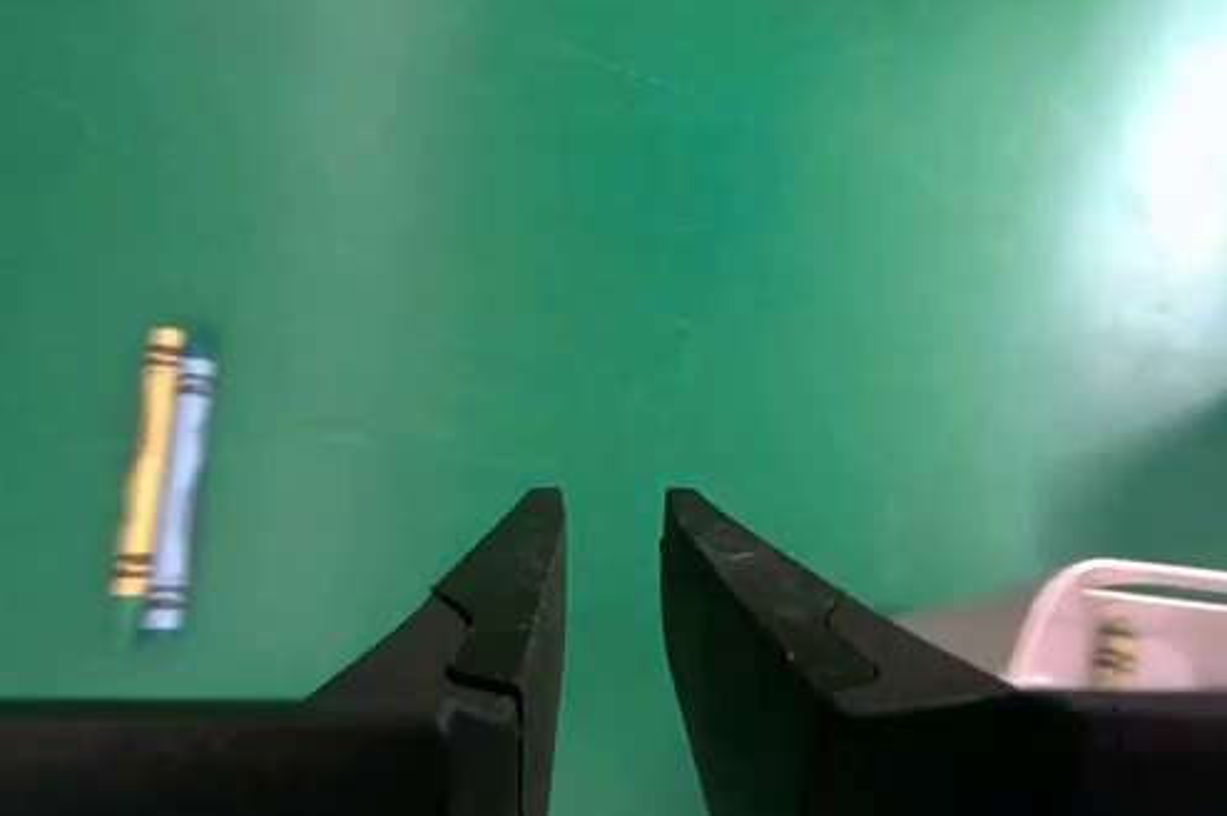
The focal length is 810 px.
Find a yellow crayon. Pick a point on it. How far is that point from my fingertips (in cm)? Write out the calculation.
Where the fingertips would meet: pixel (625, 534), depth ≈ 10.9 cm
Yellow crayon: pixel (165, 342), depth ≈ 23.8 cm
Forward = object depth - fingertip depth = 23.8 - 10.9 = 12.9 cm
Right of the fingertips ≈ -12.3 cm
Down from the fingertips ≈ -3.5 cm
Straight-line distance = √(forward² + right² + down²) = √(12.9² + (-12.3)² + (-3.5)²) = 18.2 cm
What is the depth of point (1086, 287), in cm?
31.0
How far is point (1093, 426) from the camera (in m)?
0.29
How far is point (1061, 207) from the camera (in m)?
0.32
